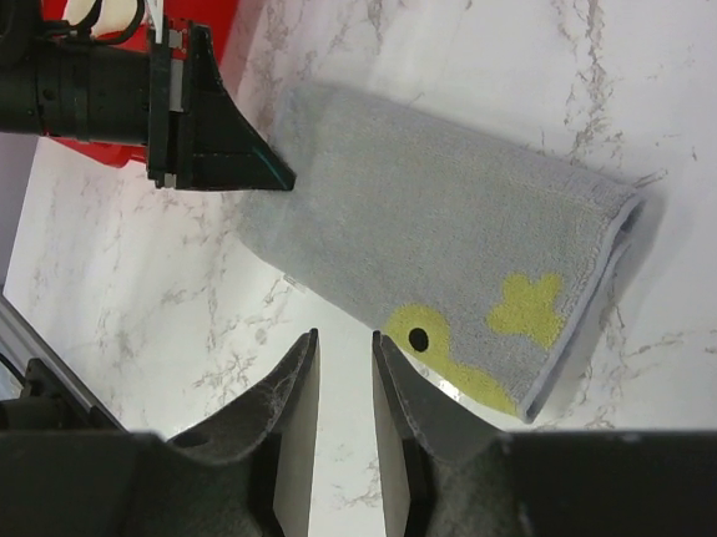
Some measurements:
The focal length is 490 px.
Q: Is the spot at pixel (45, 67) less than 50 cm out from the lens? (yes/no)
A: yes
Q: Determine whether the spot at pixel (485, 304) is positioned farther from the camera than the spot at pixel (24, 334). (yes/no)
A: no
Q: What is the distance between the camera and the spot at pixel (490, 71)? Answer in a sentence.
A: The spot at pixel (490, 71) lies at roughly 29.6 cm from the camera.
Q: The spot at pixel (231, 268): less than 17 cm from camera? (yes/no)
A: no
